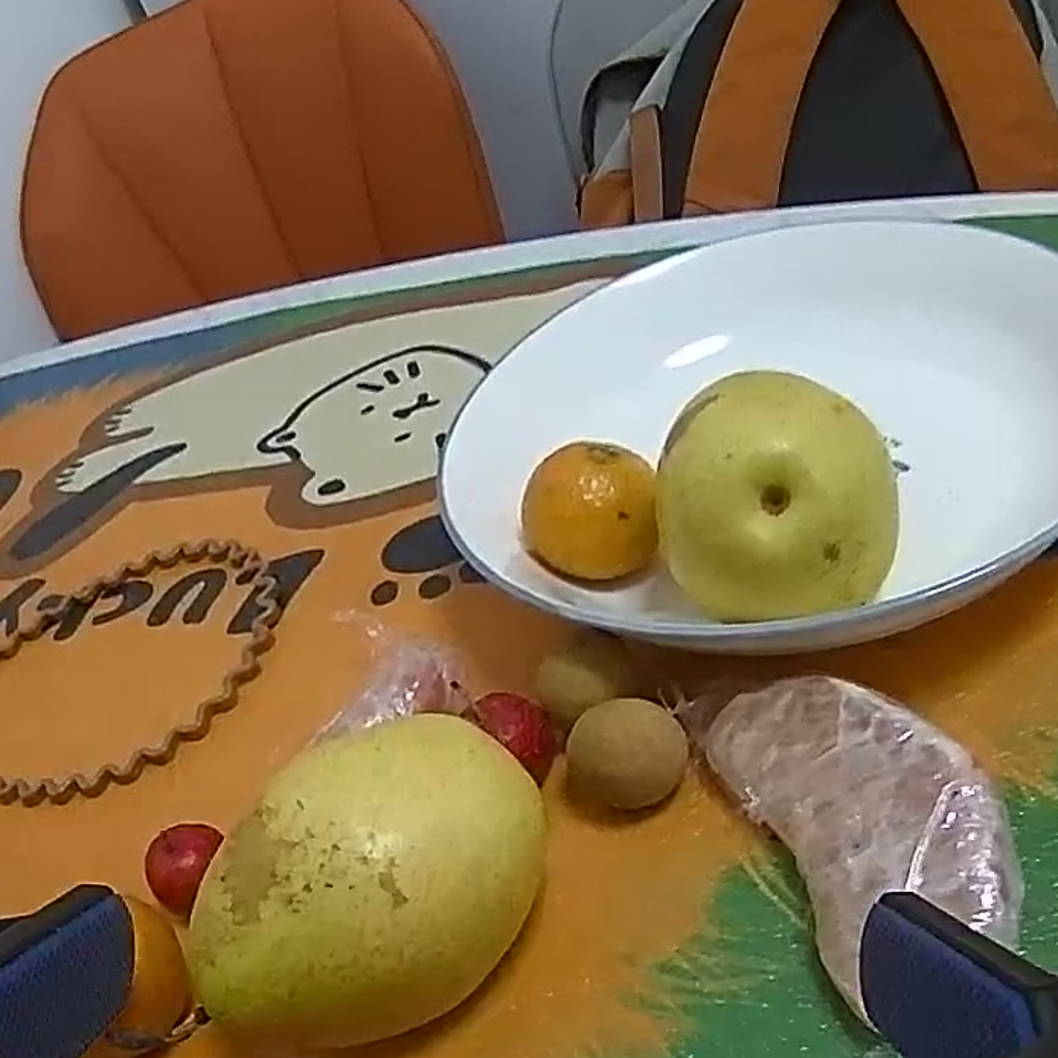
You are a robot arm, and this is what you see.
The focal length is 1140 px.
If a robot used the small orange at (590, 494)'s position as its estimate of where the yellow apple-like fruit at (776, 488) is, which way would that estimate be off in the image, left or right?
left

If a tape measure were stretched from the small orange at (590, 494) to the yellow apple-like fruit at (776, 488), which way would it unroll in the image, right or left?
right

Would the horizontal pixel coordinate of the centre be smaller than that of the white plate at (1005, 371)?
yes

